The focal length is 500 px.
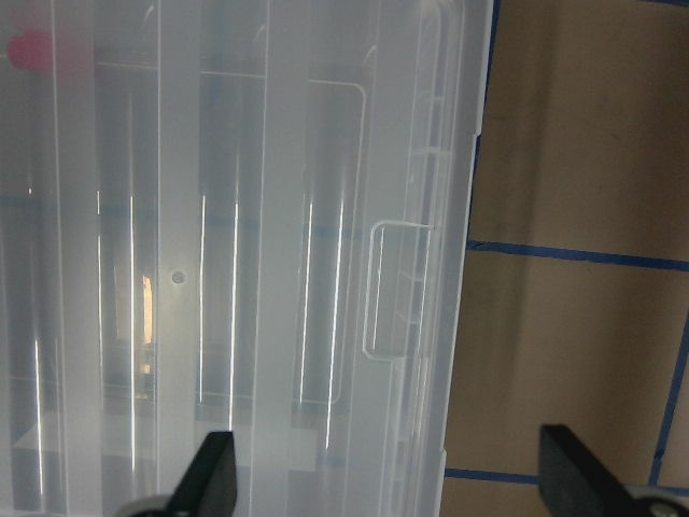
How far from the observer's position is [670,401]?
502 millimetres

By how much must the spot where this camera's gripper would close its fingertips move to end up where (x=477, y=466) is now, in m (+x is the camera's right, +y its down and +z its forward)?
(0.122, 0.156, 0.353)

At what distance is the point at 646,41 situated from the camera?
0.444 meters

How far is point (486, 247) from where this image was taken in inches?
18.71

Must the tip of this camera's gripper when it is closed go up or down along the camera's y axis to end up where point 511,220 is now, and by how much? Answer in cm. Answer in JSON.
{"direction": "up", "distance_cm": 9.4}

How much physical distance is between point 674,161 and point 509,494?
365 millimetres

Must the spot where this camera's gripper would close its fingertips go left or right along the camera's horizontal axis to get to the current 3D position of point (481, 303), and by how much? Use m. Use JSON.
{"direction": "right", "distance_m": 0.119}

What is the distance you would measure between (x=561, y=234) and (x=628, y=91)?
0.461 ft

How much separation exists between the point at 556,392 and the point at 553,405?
14 millimetres

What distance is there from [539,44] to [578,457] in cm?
41.6

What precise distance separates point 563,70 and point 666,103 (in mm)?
101

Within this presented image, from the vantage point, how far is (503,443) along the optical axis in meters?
0.509

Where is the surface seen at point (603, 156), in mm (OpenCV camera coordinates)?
(237, -94, 462)

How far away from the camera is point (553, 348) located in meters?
0.493

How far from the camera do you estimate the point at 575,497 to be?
122mm

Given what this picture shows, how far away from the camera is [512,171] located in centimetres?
46.3

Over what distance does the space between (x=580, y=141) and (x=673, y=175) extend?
95mm

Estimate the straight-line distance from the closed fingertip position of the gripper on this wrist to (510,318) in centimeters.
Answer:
35.9

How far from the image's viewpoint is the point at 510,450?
1.673 ft

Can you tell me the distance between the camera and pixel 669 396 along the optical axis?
1.643ft

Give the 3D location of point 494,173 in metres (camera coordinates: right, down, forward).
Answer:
(0.137, -0.078, 0.463)

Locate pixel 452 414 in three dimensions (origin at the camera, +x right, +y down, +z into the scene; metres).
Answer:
(0.106, 0.156, 0.503)

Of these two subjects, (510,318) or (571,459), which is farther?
(510,318)
